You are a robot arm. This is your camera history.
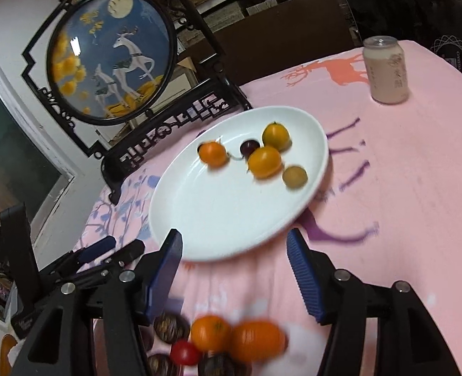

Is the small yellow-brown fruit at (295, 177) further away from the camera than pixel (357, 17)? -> No
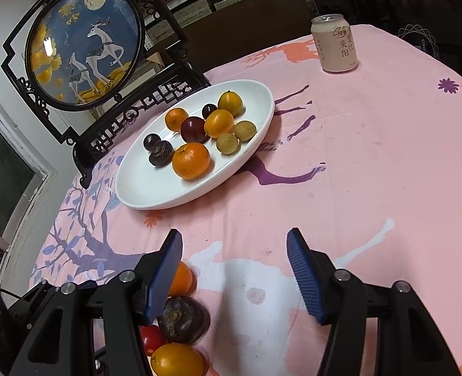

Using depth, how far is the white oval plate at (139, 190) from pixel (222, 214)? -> 14.5 centimeters
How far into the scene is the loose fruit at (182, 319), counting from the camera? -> 14.1 centimeters
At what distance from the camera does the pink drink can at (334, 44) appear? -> 24.4 centimeters
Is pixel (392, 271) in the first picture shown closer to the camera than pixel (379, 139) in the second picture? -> Yes
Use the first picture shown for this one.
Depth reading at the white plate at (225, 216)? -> 26.5 centimeters
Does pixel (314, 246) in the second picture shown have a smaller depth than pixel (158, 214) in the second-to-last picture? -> Yes
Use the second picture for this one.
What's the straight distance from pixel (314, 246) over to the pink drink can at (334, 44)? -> 28.2 centimeters
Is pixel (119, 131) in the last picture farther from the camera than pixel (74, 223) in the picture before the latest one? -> No
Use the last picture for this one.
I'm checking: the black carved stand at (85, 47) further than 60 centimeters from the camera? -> No
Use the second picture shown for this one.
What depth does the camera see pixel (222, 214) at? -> 21.5 centimeters
